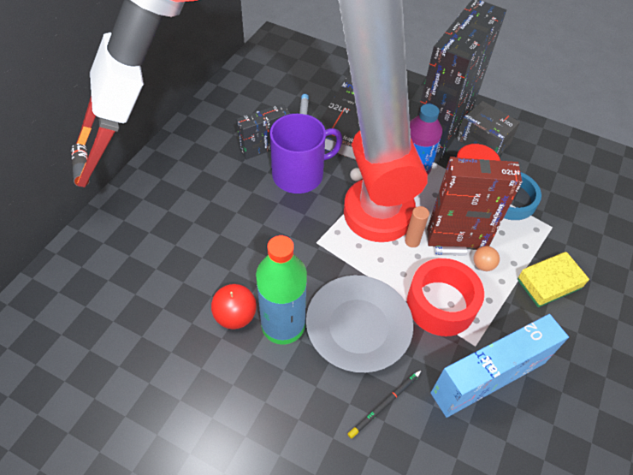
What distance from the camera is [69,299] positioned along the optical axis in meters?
0.840

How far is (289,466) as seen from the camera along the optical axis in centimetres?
71.5

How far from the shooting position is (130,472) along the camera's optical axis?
70.5 cm

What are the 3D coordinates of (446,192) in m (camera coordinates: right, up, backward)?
(0.186, 0.063, -0.804)

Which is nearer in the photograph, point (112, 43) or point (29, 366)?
point (112, 43)

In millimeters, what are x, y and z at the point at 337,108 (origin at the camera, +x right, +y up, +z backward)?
(39, 241, -1053)

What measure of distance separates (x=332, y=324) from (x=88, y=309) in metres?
0.358

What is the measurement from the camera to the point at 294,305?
726 millimetres

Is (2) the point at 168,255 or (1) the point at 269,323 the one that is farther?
(2) the point at 168,255

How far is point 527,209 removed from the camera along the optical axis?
0.936 m

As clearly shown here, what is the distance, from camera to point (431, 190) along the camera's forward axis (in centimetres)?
98.4

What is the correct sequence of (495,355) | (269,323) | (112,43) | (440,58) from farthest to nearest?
(440,58), (269,323), (495,355), (112,43)

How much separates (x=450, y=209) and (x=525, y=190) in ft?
0.769

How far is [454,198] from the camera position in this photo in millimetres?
814

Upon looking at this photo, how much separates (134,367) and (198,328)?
10.1cm

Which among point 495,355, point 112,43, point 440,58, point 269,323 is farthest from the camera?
point 440,58

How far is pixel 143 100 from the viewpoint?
108.6cm

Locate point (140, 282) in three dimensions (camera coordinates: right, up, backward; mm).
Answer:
(-266, -69, -860)

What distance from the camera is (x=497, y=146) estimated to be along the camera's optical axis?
3.280 feet

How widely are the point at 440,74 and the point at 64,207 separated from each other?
684mm

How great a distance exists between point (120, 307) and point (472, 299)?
1.689ft

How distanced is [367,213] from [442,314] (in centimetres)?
20.8

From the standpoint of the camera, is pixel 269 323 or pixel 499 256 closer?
pixel 269 323
